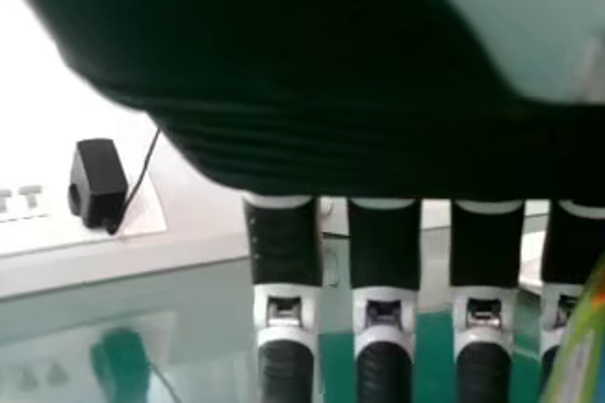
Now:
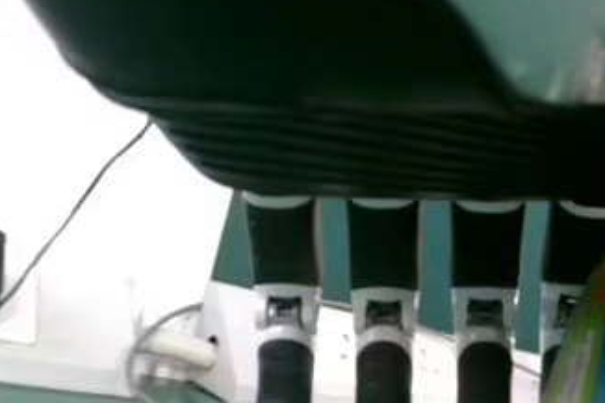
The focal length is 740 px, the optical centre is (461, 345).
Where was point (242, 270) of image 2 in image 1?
hidden
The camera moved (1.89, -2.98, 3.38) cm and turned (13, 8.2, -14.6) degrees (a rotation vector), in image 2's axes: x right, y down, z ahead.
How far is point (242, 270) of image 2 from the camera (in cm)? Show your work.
Same point in image 1: hidden, so can't triangulate
Depth ≈ 61.3 cm
